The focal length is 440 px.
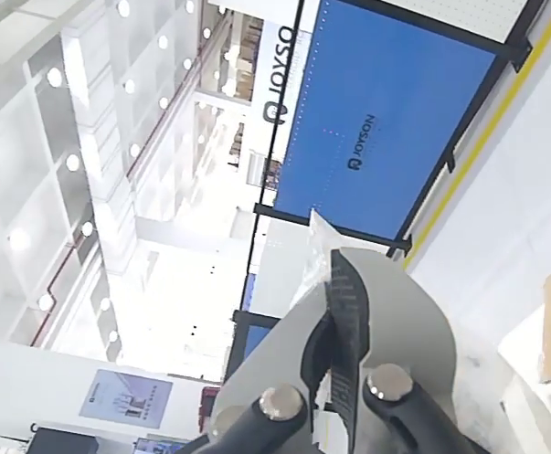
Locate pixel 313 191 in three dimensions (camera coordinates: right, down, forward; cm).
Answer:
(23.9, -18.7, 315.8)

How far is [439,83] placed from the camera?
2388 millimetres

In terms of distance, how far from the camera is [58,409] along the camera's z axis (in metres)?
3.589

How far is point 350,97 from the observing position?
257.6cm

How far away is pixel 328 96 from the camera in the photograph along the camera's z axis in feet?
8.521

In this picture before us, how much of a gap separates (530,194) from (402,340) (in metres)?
2.006

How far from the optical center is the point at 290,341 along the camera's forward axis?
0.102 meters

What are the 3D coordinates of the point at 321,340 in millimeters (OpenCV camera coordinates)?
(10, 29, 103)

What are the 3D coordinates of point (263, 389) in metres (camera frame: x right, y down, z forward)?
(-0.003, 0.035, 0.089)

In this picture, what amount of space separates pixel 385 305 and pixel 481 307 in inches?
84.07

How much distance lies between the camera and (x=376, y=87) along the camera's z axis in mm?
2495

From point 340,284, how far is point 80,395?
162.87 inches

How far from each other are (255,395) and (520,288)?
1904mm

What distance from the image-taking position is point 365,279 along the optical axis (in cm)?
10.0

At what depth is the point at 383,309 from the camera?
3.67 inches

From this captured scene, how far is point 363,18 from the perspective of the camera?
2.244 m
